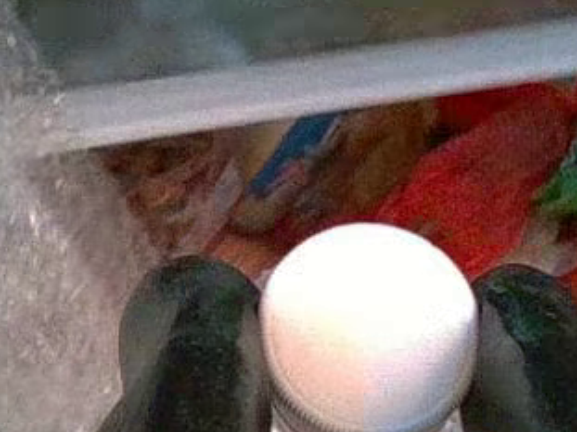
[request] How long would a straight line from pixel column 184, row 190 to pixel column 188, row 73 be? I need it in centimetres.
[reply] 7.1 cm
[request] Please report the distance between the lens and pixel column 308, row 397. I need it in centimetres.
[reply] 8.4 cm
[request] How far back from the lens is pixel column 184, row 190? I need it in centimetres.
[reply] 42.6 cm
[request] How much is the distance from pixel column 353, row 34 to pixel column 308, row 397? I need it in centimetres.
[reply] 34.0 cm
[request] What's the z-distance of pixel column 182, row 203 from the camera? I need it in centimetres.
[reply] 43.0 cm
